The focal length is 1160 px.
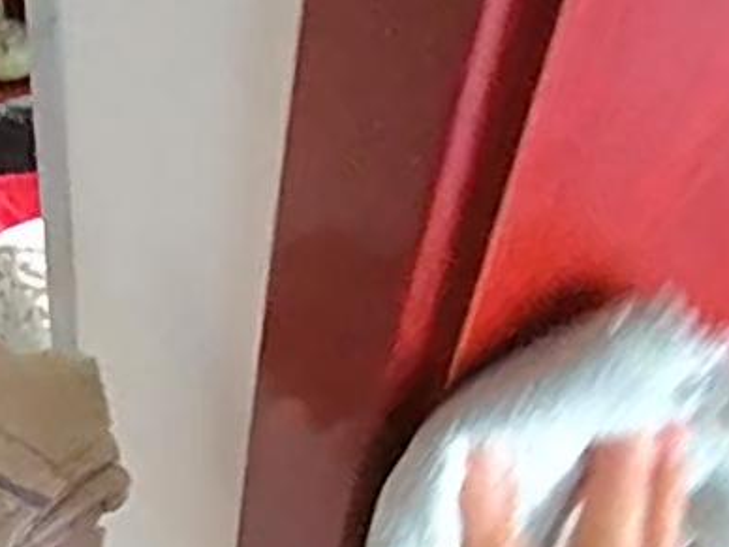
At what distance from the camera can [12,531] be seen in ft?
1.200

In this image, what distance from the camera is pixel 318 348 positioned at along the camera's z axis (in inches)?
13.44

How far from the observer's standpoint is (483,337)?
282 millimetres

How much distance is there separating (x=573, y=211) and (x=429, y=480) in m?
0.077

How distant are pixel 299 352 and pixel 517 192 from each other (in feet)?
0.377

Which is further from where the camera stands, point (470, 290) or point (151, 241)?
point (151, 241)

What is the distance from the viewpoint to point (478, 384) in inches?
11.36

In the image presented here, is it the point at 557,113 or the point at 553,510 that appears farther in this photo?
the point at 553,510

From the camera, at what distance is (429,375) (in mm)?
287

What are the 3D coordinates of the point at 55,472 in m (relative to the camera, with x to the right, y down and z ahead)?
(-0.103, 0.066, 0.378)

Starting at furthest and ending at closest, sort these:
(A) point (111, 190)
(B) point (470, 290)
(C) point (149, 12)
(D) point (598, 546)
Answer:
(A) point (111, 190) → (C) point (149, 12) → (D) point (598, 546) → (B) point (470, 290)

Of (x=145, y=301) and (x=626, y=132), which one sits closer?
(x=626, y=132)

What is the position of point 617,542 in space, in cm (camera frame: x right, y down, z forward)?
(6.8, 7.3, 31.8)

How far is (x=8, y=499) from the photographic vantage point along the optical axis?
1.212ft

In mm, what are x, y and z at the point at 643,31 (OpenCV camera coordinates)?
(54, -47, 234)

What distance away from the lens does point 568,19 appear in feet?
0.724

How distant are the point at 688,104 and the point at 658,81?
0.014 meters

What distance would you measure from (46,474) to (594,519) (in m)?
0.178

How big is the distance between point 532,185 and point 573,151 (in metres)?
0.011

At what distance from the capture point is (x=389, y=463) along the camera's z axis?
0.300 m

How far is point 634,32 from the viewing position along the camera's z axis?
0.764 ft

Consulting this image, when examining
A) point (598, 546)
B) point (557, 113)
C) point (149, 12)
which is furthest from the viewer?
point (149, 12)

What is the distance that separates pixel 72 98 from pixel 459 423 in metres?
0.340
